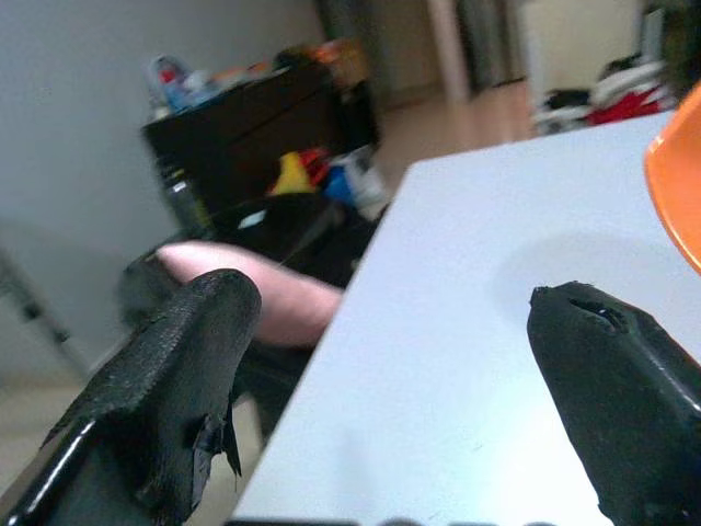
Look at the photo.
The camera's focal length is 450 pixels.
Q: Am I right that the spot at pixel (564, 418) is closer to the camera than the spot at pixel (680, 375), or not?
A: nope
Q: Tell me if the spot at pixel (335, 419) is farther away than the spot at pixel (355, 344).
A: nope
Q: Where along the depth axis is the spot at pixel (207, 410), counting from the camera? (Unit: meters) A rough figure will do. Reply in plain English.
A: The camera is 0.07 meters from the spot at pixel (207, 410).
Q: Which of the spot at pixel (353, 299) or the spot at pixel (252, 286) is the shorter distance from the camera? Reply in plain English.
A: Should be the spot at pixel (252, 286).
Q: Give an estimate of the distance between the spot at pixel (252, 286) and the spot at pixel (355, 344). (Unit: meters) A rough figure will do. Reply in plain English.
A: Estimated: 0.28 meters.
